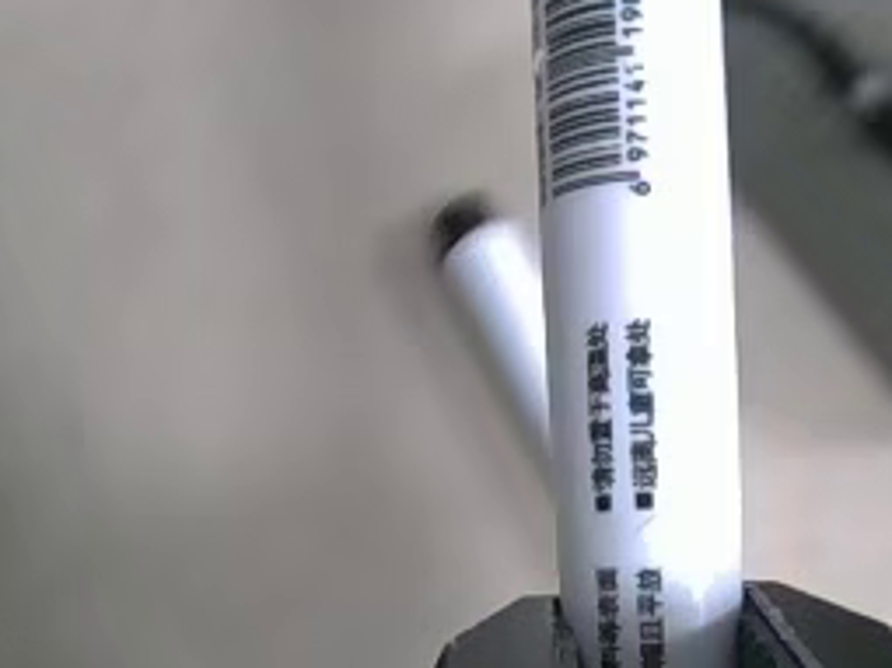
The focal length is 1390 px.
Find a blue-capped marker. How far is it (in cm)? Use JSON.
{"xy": [638, 201], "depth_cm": 9.7}
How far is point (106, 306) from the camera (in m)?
0.161
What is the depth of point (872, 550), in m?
0.164
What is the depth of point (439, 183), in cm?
17.2
